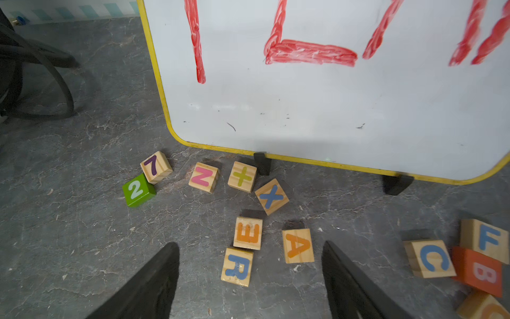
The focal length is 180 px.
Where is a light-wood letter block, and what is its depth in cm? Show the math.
Position in the image: (236, 273)
Opposite edges: (223, 264), (251, 269)
Size in the image = sqrt((251 - 223)^2 + (269 - 264)^2) = 28 px
Physical size ≈ 2.9 cm
Distance = focal length * physical size / size in the image = 180 * 2.9 / 28 = 18.6 cm
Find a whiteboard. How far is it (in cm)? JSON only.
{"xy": [406, 113], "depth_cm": 16.2}
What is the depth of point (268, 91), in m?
0.17
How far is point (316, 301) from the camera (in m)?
0.18
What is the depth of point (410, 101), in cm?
15.6
